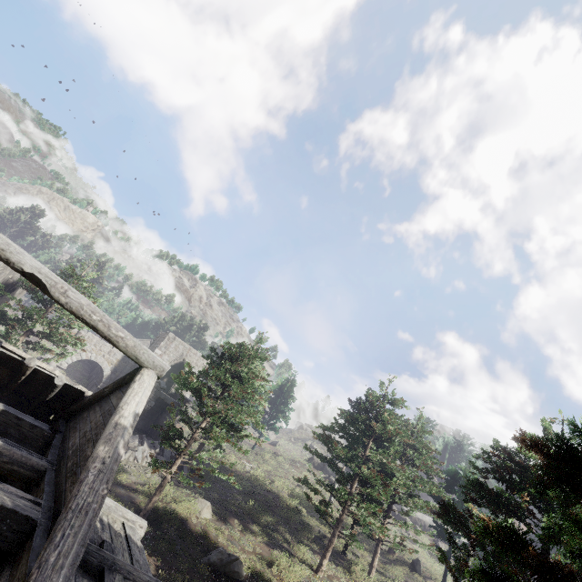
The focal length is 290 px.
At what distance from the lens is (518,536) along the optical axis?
4.44m

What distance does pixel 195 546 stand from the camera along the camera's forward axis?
42.5 ft

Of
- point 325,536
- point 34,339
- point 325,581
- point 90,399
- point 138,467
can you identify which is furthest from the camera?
point 34,339

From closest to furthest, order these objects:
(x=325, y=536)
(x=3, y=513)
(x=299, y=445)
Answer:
(x=3, y=513), (x=325, y=536), (x=299, y=445)

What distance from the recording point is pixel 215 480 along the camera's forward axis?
72.4ft

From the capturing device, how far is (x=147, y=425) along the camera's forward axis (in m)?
29.2

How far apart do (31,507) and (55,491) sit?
0.88m

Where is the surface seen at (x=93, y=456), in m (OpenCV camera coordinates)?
(-3.19, 2.66, 4.69)

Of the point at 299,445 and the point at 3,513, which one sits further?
the point at 299,445

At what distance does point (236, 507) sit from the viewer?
19.3 m

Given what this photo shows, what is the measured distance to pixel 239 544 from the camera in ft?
50.8

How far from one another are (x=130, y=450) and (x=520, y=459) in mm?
21918

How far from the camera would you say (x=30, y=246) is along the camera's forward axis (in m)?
71.9

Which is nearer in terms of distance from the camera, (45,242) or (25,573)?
(25,573)

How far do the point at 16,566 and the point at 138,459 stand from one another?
18.0 m

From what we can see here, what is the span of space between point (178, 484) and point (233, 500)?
4.11m

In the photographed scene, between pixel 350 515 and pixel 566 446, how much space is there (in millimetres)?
17996

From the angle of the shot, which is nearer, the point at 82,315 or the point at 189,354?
the point at 82,315

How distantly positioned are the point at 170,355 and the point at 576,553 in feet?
108

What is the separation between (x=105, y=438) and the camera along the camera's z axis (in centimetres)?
504

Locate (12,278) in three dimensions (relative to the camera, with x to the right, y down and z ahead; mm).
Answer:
(-17300, -762, 18062)

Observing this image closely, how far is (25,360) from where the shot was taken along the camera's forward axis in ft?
26.2

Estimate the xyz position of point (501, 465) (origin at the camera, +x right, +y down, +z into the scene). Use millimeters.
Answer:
(8698, 7195, 12023)
